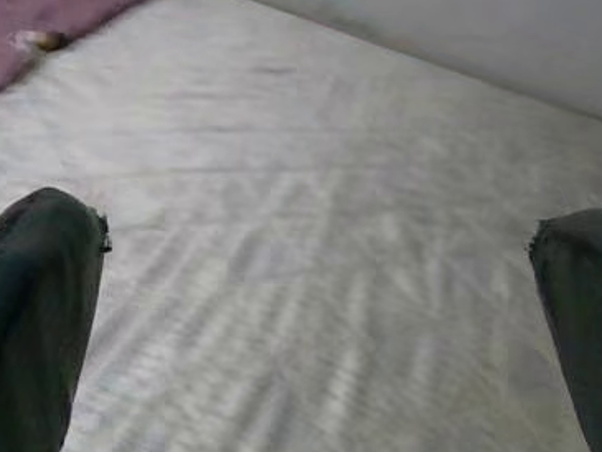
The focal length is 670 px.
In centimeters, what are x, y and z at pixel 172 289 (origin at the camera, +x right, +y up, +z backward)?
(-12.1, -6.0, -63.5)

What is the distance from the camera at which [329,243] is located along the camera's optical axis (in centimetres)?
76.4

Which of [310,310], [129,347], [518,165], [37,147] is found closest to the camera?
[129,347]

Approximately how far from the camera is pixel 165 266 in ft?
2.159

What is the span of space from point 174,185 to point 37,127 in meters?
0.185

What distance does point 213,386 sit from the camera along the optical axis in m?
0.556

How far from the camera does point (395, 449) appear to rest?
55.7cm

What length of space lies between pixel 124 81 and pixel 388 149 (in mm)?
392

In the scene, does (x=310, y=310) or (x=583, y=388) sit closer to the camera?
(x=583, y=388)

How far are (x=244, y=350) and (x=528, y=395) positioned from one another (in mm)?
276

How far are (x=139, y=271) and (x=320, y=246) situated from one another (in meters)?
0.210

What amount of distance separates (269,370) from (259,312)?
0.230 feet

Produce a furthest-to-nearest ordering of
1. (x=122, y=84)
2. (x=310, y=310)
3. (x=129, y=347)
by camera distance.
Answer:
(x=122, y=84) > (x=310, y=310) > (x=129, y=347)

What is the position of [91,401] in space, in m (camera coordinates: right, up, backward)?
(-0.159, -0.133, -0.511)

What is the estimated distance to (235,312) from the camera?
0.633 metres

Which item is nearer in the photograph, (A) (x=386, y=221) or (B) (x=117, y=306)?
(B) (x=117, y=306)

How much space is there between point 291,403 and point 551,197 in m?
0.610

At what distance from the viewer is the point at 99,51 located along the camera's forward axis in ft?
3.262

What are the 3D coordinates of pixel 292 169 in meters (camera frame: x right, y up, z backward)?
(-0.011, 0.073, -0.874)

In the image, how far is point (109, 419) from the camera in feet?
1.655

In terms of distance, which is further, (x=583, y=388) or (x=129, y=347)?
(x=129, y=347)

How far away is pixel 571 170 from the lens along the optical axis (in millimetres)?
1099

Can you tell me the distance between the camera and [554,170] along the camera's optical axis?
1085mm
